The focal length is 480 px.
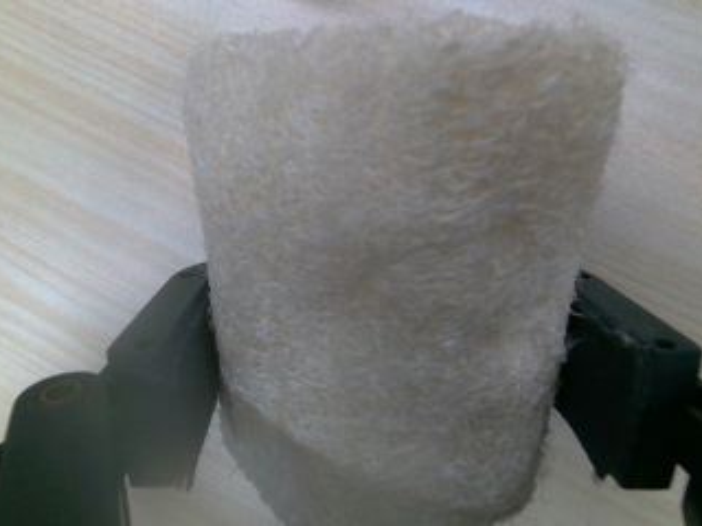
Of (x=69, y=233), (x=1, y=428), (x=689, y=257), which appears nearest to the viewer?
(x=689, y=257)

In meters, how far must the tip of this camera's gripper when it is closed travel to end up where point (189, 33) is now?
0.080

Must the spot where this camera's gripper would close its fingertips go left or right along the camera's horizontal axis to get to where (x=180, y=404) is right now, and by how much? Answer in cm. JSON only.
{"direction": "left", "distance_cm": 3.1}

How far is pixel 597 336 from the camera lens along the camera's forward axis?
0.076 meters

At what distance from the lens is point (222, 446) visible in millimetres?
147

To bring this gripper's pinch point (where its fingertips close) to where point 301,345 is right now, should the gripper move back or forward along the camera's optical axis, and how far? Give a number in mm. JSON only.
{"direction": "back", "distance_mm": 47}

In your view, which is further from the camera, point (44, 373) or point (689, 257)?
point (44, 373)

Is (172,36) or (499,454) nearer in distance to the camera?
(499,454)

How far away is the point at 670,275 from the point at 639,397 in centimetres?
6.0

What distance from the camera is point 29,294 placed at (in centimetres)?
14.2

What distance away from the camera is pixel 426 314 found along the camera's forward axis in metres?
0.061

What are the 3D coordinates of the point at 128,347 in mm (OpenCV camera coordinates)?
(-33, 13, 69)

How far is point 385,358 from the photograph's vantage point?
64mm

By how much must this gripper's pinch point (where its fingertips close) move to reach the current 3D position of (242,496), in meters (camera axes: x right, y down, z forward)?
(-0.040, 0.067, 0.038)

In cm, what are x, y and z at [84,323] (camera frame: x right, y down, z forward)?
(-8.2, 1.8, 14.2)

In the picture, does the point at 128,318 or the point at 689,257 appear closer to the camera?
the point at 689,257

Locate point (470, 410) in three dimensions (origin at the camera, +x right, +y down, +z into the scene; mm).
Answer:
(17, 21, 67)

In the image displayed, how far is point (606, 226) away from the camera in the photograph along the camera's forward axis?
0.377 feet

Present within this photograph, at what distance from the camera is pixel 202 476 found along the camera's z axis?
151 millimetres

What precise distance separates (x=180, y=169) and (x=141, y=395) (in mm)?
76

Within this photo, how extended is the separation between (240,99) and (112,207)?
9.2cm

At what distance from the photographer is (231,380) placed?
3.07 inches

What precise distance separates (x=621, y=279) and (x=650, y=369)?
0.056 meters

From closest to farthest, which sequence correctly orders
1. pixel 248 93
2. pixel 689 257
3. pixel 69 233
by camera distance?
pixel 248 93, pixel 689 257, pixel 69 233

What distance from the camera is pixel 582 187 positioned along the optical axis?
0.059 m

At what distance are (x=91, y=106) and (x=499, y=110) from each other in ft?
0.379

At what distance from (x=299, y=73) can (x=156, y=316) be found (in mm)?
48
